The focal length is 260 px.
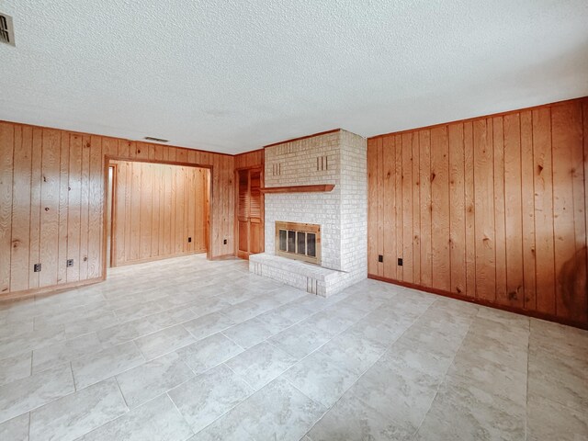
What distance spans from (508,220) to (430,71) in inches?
84.4

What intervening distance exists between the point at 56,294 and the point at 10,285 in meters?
0.53

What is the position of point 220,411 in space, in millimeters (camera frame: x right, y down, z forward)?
(-460, 1185, 1593)

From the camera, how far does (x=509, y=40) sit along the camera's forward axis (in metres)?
1.74

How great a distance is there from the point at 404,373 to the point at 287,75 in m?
2.59

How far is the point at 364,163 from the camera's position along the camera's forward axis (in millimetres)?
4277

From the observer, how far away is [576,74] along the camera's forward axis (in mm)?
2217

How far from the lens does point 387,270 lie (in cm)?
416

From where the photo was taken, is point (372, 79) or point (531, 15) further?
point (372, 79)

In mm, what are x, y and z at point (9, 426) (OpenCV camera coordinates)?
(-1630, 1182, 1469)

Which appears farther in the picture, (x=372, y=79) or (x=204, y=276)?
(x=204, y=276)

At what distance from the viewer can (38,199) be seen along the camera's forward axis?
3660 mm

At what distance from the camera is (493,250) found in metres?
3.20

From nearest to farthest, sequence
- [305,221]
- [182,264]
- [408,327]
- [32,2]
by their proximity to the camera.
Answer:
[32,2]
[408,327]
[305,221]
[182,264]

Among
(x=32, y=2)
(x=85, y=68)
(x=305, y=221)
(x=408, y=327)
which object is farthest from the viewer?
(x=305, y=221)

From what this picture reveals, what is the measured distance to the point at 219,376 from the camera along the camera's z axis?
192 cm

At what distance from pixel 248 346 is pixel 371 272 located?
2.67m

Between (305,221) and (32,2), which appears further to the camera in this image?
(305,221)

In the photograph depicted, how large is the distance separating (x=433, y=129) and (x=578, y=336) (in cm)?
279

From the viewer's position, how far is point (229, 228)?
611cm

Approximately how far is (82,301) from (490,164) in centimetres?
551

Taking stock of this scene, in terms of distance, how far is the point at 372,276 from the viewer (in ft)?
14.1

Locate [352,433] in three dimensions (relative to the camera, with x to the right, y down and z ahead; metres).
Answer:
(0.33, 1.21, 1.45)
